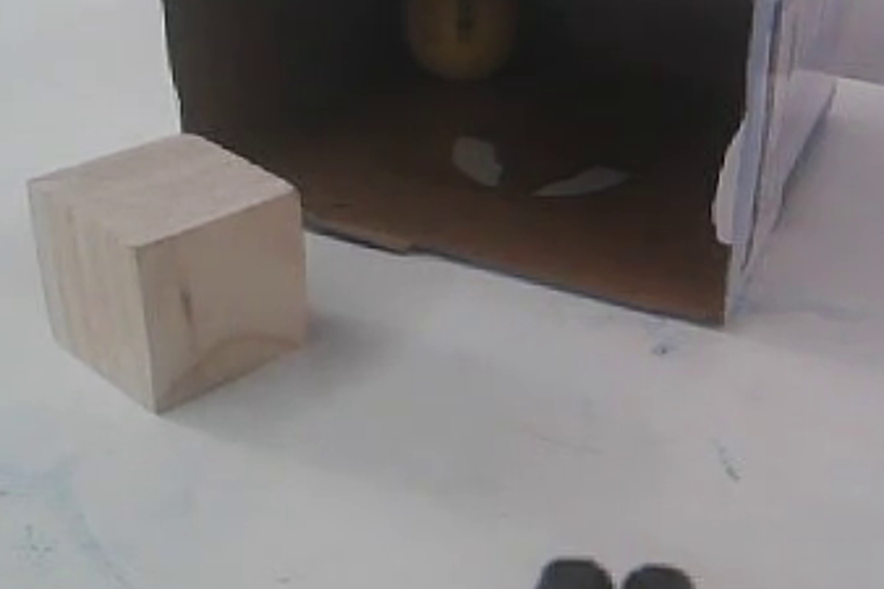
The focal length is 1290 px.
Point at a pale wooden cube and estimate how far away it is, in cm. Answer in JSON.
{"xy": [168, 242], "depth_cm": 39.3}
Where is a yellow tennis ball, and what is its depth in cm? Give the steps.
Pixel: (459, 9)
Edges: (406, 23), (516, 23)
Apparent span = 516 − 406 = 110 px
Physical span ≈ 5.4 cm
Depth = focal length × physical span / apparent span = 1290 × 5.4 / 110 = 63.3 cm
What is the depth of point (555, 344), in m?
0.471
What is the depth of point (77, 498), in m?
0.382
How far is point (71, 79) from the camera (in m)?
0.640
